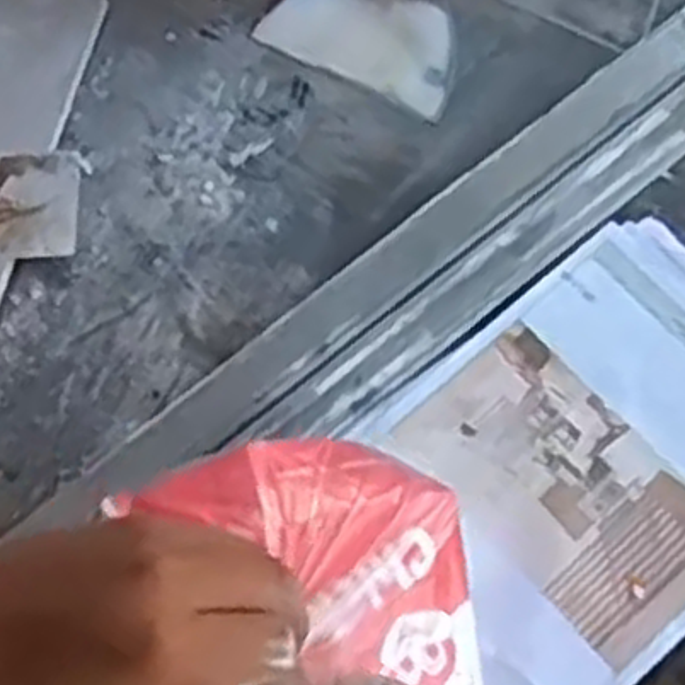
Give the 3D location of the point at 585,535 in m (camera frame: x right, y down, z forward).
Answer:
(0.142, 0.113, 0.702)

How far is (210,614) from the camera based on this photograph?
398 millimetres

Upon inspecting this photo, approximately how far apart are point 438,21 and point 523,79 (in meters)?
0.075

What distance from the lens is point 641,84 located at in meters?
0.804

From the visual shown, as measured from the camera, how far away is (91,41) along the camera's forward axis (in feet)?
2.685

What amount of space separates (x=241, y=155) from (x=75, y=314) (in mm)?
156

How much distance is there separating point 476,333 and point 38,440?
0.281 meters

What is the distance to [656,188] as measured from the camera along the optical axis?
78.7 cm

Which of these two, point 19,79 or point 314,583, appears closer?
point 314,583

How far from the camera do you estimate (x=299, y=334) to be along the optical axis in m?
0.731

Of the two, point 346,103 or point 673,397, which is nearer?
point 673,397

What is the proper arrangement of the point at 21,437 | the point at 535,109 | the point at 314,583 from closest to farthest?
1. the point at 314,583
2. the point at 21,437
3. the point at 535,109

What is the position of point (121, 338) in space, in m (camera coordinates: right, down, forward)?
(-0.142, -0.003, 0.752)

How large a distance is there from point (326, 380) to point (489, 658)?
0.188 meters

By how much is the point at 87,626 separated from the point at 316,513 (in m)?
0.129

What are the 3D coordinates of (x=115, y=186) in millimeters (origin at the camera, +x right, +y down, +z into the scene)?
(-153, -105, 787)

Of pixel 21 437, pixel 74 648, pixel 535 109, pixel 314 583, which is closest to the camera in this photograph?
pixel 74 648

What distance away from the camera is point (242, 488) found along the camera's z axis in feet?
1.600

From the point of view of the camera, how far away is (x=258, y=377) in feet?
2.372

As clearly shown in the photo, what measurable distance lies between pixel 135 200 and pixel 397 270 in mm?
183

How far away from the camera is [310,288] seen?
0.760 metres

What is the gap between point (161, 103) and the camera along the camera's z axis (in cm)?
80.9

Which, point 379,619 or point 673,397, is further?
point 673,397
